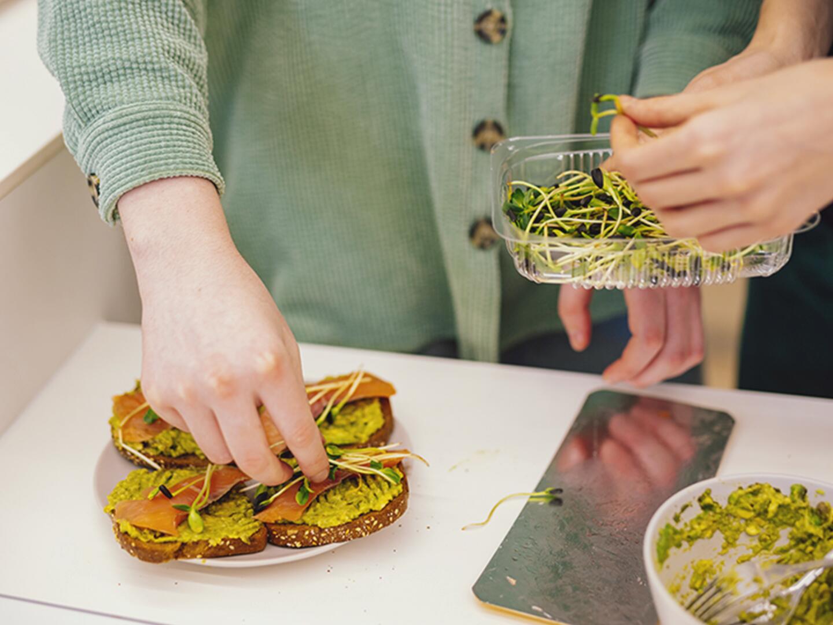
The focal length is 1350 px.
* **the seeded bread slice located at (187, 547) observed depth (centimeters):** 86.0
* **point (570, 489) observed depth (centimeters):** 93.3
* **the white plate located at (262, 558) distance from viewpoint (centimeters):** 85.8
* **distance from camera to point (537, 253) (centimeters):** 87.8
